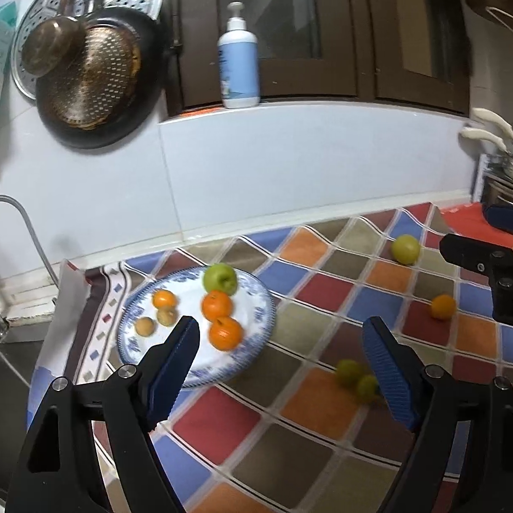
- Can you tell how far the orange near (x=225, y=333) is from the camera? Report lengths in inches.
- approx. 11 inches
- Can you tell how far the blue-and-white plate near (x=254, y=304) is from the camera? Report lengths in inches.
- approx. 13 inches
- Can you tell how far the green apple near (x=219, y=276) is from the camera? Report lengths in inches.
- approx. 13 inches
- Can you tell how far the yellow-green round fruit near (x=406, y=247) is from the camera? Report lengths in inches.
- approx. 15 inches
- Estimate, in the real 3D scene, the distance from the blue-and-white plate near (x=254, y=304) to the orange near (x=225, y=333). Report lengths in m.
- approx. 0.07 metres
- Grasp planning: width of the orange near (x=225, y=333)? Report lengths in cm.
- approx. 4 centimetres
